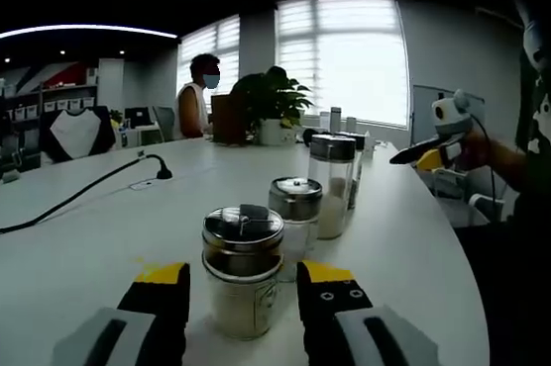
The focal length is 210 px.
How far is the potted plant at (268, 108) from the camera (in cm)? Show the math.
Physical size: about 29.0 cm
Edge pixels: (246, 118), (303, 94)
Size in the image = sqrt((303 - 246)^2 + (118 - 94)^2) = 62 px
Distance from the camera = focal length * physical size / size in the image = 210 * 29.0 / 62 = 98.2 cm
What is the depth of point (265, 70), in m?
2.598
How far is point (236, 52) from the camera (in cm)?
287.4
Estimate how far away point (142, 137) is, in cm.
365.6
